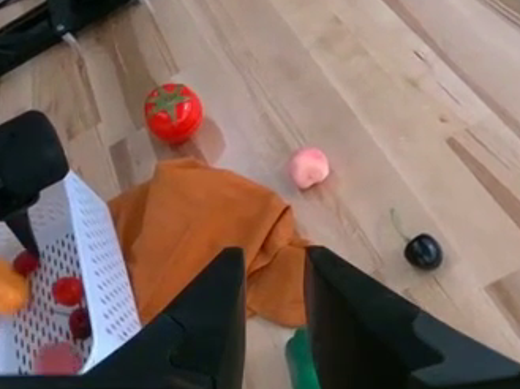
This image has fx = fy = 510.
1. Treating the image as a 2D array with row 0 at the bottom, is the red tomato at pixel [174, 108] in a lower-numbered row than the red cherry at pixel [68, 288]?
no
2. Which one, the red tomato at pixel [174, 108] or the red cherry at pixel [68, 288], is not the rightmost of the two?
the red cherry
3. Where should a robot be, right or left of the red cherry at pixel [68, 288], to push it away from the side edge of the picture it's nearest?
left
